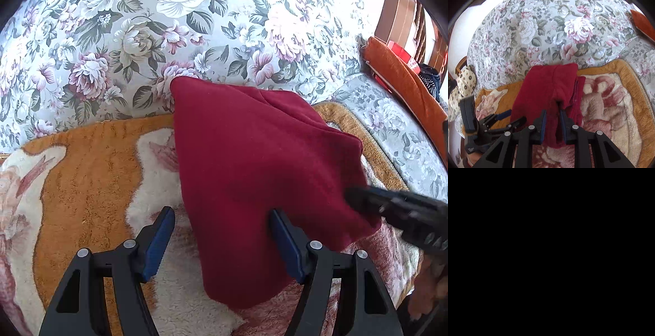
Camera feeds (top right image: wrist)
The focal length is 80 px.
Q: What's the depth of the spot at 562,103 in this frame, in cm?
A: It's about 11.9 centimeters away.
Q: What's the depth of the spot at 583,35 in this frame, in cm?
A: It's about 23.3 centimeters away.
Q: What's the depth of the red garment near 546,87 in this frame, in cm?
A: It's about 15.9 centimeters away.
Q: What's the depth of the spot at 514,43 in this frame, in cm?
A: It's about 31.0 centimeters away.
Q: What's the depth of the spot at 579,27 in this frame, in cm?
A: It's about 22.2 centimeters away.
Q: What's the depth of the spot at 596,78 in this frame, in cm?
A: It's about 23.6 centimeters away.
